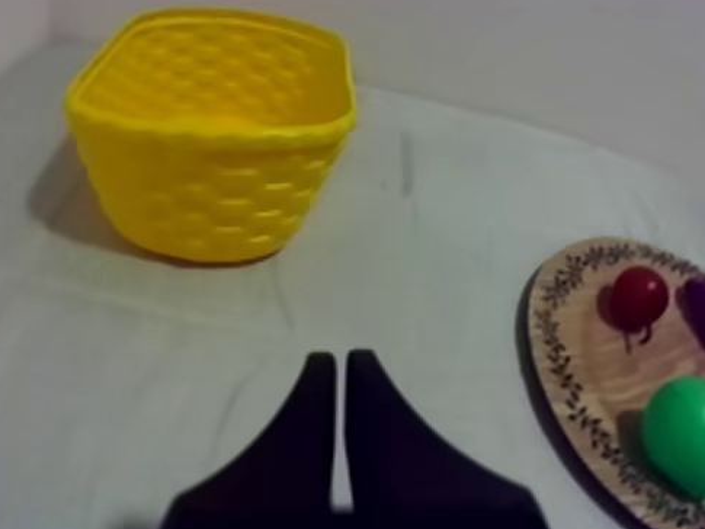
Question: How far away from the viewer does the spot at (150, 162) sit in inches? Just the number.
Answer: 12.3

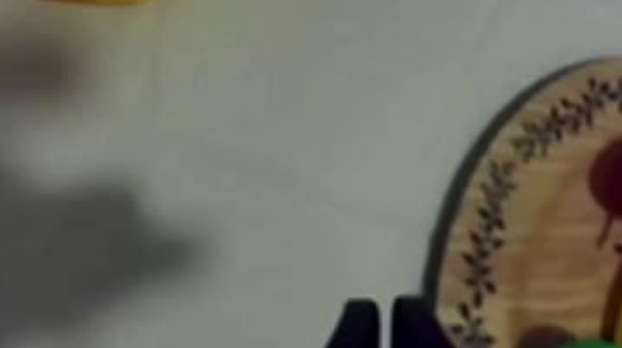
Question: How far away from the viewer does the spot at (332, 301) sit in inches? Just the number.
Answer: 13.6

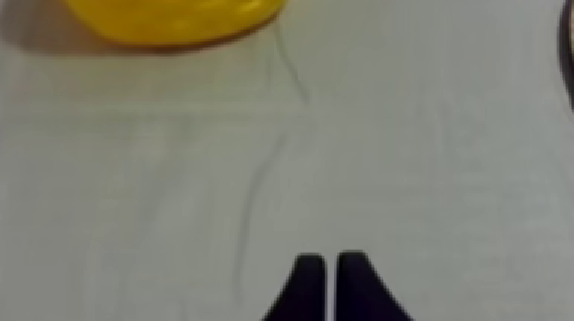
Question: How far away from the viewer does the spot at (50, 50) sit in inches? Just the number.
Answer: 14.5

